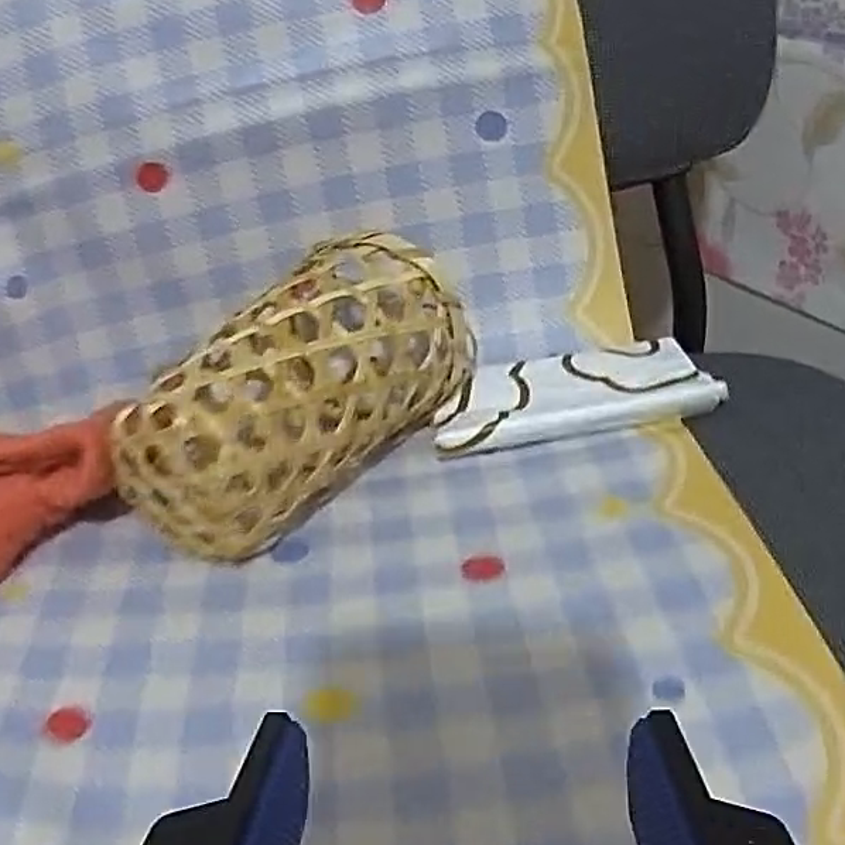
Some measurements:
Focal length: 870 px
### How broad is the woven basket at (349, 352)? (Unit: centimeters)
Close to 7.4 centimeters.

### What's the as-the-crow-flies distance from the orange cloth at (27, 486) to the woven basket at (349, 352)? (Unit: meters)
It's about 0.134 meters.

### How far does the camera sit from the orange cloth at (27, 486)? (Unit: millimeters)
Looks like 303 millimeters.

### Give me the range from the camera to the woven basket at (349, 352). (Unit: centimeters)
It's 31.6 centimeters away.

